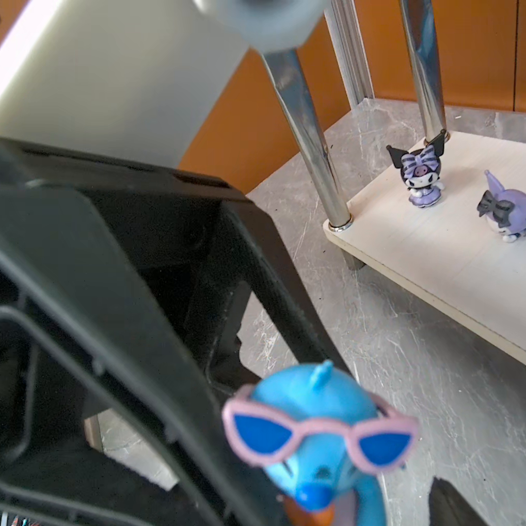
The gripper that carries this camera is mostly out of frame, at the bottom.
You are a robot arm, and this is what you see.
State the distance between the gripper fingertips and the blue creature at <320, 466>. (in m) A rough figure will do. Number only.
0.05
